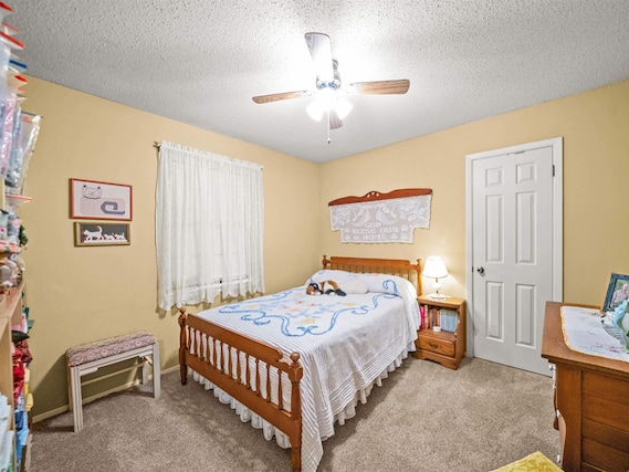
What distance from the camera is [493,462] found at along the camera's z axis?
1.60 metres

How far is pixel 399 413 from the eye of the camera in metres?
2.09

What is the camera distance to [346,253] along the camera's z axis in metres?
4.19

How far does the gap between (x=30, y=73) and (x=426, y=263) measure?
3895 millimetres

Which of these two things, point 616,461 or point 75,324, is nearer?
point 616,461

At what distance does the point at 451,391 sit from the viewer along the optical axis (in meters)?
2.34

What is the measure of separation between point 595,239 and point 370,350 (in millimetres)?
2190

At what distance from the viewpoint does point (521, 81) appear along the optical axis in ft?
6.94

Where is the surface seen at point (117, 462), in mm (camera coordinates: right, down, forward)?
(-1212, 1409, 1775)

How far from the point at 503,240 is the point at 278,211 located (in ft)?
9.10

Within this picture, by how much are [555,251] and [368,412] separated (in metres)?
2.23

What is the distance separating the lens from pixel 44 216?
227 centimetres

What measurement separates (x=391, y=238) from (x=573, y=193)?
6.16ft

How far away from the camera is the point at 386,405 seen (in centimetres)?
220

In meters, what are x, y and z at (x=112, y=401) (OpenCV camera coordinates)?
(-1.69, 1.40, 2.41)

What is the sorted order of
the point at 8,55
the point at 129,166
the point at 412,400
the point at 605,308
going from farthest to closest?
the point at 129,166
the point at 412,400
the point at 605,308
the point at 8,55

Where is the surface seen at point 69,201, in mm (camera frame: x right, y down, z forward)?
(-2007, -281, 2378)

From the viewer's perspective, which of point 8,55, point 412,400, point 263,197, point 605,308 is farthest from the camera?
point 263,197

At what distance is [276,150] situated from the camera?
3895mm

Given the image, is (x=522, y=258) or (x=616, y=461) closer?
(x=616, y=461)

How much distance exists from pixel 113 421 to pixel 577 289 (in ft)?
13.1

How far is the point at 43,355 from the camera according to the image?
2.26 meters

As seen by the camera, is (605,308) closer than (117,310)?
Yes
